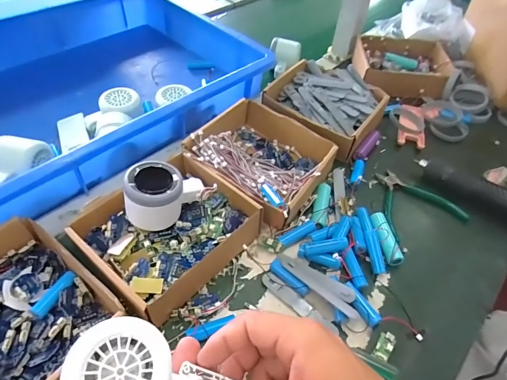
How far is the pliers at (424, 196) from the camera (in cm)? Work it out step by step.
Opposite edges: (395, 237), (467, 213)
True size across the line of sight ≈ 10.1 cm
Size in pixels = √((467 - 395)² + (237 - 213)²) = 76 px
Focal length ≈ 350 px
Depth = focal length · true size / size in pixels = 350 · 10.1 / 76 = 46.5 cm
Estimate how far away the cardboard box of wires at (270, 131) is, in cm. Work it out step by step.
Opposite edges: (234, 103), (309, 197)
True size across the line of sight ≈ 16.2 cm
Size in pixels = √((309 - 234)² + (197 - 103)²) = 120 px
Depth = focal length · true size / size in pixels = 350 · 16.2 / 120 = 47.2 cm
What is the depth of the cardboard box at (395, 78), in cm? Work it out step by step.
Opposite edges: (352, 60), (454, 69)
True size across the line of sight ≈ 19.3 cm
Size in pixels = √((454 - 352)² + (69 - 60)²) = 102 px
Depth = focal length · true size / size in pixels = 350 · 19.3 / 102 = 66.2 cm
